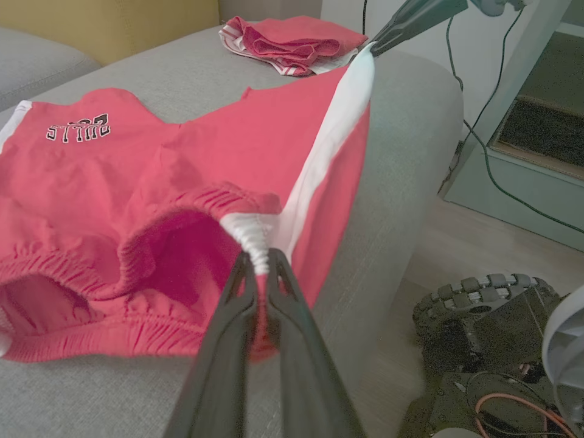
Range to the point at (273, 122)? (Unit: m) 0.276 meters
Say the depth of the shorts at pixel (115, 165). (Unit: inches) 9.6 inches
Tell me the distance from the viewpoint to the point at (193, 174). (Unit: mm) 236 millimeters
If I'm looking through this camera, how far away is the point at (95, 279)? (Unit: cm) 14.3 centimeters
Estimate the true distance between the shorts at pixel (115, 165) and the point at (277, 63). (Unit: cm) 28.0 centimeters
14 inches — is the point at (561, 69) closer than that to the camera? no
